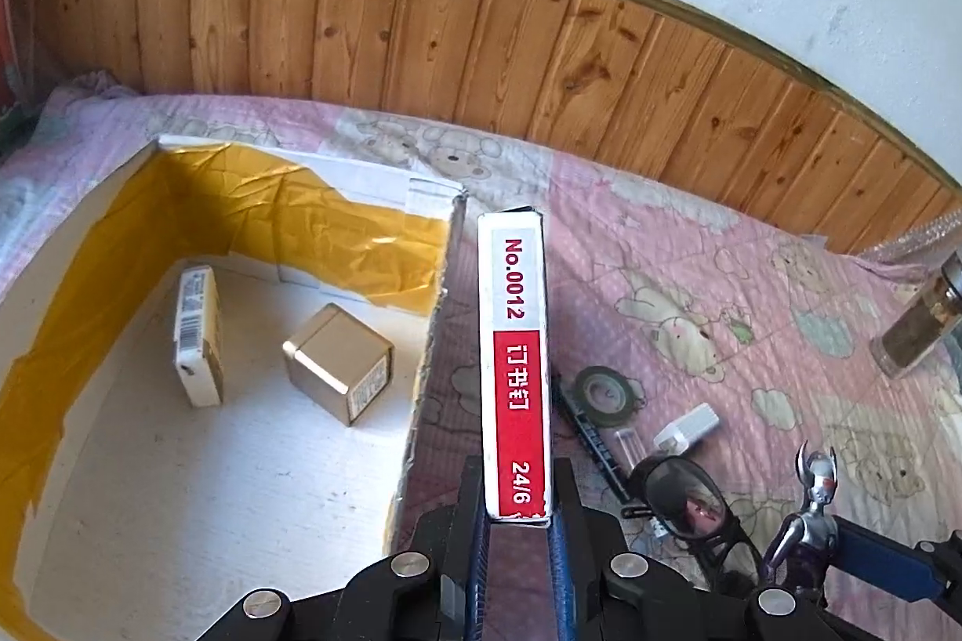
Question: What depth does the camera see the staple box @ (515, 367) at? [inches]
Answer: Roughly 4.0 in

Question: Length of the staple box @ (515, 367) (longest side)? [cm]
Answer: Roughly 6.8 cm

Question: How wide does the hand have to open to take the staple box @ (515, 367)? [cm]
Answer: Roughly 1.4 cm

